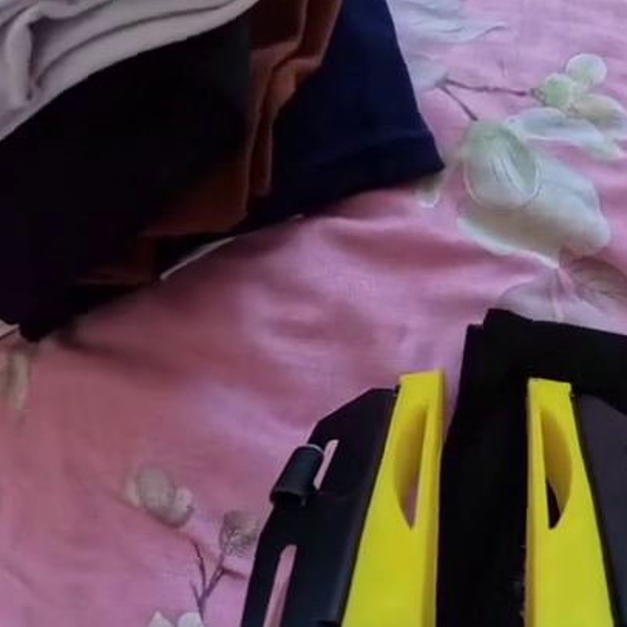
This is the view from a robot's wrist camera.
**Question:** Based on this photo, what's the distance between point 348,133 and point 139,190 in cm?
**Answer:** approx. 10.8 cm

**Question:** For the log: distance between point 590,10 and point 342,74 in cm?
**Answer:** approx. 23.6 cm

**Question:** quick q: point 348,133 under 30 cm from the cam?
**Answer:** yes

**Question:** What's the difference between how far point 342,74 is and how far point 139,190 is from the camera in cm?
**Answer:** approx. 4.4 cm

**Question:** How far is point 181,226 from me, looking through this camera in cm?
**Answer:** approx. 19.2 cm

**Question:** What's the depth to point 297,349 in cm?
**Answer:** approx. 22.1 cm

